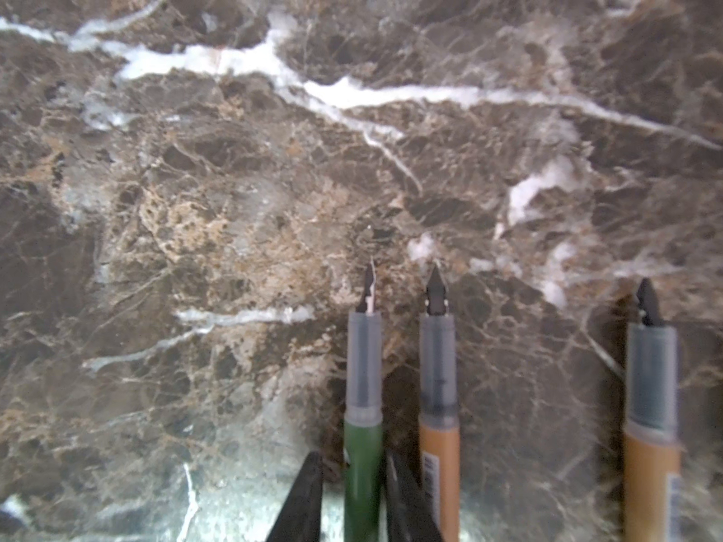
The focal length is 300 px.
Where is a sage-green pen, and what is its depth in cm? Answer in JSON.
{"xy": [362, 432], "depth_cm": 8.8}
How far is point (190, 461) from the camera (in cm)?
10.4
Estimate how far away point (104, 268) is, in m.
0.11
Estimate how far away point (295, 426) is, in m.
0.10
